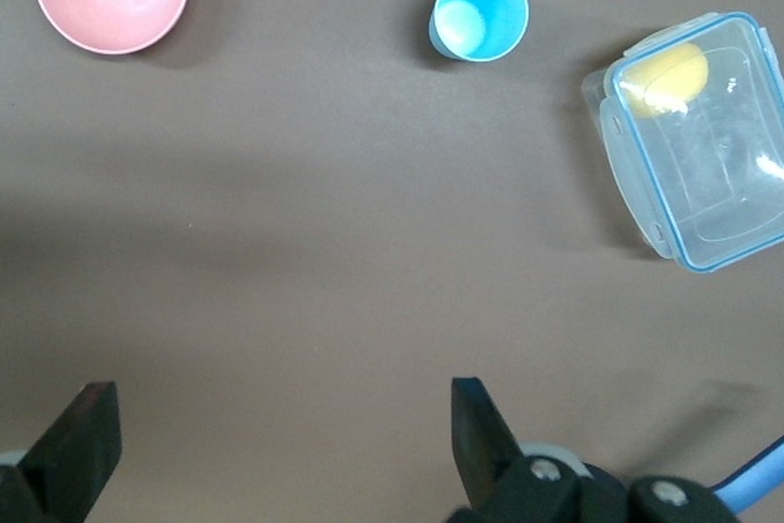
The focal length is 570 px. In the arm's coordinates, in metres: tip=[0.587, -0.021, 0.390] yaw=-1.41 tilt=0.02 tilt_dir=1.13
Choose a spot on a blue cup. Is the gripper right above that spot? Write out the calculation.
Blue cup: pixel (478, 24)
Going straight down, the gripper lands at: (317, 201)
Offset right in the image ≈ 0.153 m
Offset up in the image ≈ 0.164 m
Image right, in the arm's axes = (cos(yaw), sin(yaw)) = (cos(-1.41), sin(-1.41)) = (0.160, -0.987)
Image up, in the arm's axes = (-sin(yaw), cos(yaw)) = (0.987, 0.160)
Move = offset right × image right + offset up × image up = 0.153 × (0.160, -0.987) + 0.164 × (0.987, 0.160) = (0.186, -0.125) m
New position = tip + move = (0.587, -0.021) + (0.186, -0.125) = (0.773, -0.146) m
Length of the move = √(0.186² + (-0.125)²) = 0.224 m
Lined up (within 0.02 m)? 0.224 ≥ 0.02, so no
